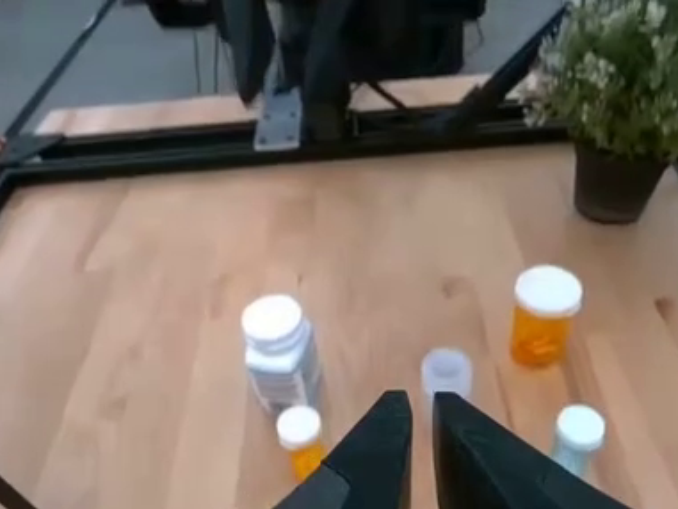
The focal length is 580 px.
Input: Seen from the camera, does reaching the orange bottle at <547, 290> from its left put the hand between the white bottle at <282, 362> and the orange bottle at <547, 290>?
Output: yes
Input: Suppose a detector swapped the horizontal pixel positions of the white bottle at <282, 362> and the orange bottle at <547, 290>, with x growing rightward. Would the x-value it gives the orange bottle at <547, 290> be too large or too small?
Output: too small
